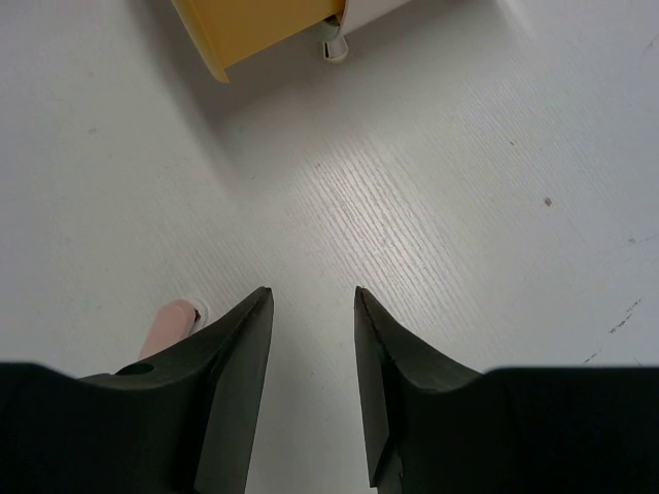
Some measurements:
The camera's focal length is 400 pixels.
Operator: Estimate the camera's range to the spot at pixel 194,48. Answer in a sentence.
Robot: The spot at pixel 194,48 has a depth from the camera of 33.4 centimetres.
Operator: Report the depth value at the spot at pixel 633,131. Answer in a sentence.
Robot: The image puts the spot at pixel 633,131 at a depth of 32.6 centimetres.
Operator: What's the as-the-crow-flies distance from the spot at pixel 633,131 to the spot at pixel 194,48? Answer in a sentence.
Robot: Going straight from the spot at pixel 633,131 to the spot at pixel 194,48 covers 36.9 centimetres.
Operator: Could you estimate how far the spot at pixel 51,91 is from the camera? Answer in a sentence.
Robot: The camera sees the spot at pixel 51,91 at a depth of 33.1 centimetres.
